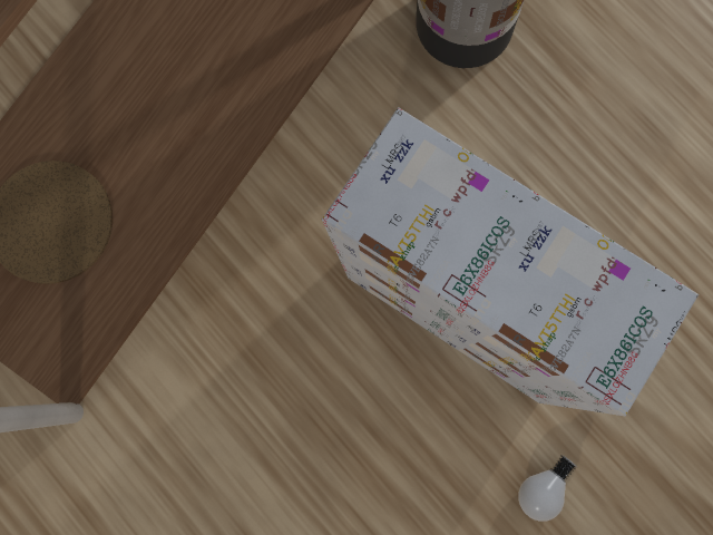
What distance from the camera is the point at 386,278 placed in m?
0.410

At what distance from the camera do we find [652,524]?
0.520 metres

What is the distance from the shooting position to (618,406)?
33.3cm

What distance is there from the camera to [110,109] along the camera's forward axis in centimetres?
57.9

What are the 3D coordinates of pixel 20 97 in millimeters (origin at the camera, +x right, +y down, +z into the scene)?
(-256, -130, 584)

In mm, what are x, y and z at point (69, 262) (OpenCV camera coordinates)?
(-210, -4, 558)

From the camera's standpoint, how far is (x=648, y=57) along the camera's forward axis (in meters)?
0.570

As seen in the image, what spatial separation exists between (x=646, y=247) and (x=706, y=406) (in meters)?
0.120

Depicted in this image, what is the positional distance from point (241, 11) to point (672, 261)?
37.6 cm

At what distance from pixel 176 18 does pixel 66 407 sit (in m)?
0.301

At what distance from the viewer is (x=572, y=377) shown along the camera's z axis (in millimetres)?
336

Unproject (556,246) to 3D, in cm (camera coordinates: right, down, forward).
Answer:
(9.2, -0.9, 34.5)

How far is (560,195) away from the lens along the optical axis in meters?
0.558

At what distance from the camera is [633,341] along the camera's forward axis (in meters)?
0.337

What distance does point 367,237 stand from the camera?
350 millimetres

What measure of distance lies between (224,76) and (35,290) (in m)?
0.212
